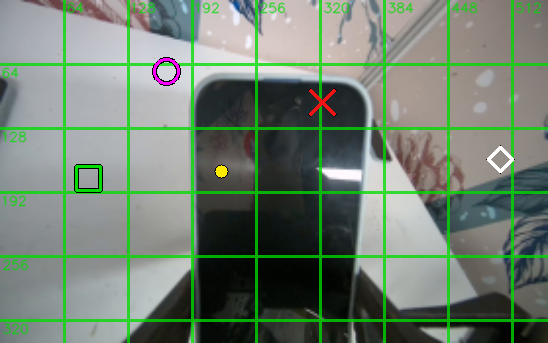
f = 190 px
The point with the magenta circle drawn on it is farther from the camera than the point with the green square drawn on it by 0.12 metres.
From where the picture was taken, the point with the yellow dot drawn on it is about 0.08 metres away.
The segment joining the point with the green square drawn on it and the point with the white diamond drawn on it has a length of 0.76 metres.
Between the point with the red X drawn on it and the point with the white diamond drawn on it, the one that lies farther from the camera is the point with the white diamond drawn on it.
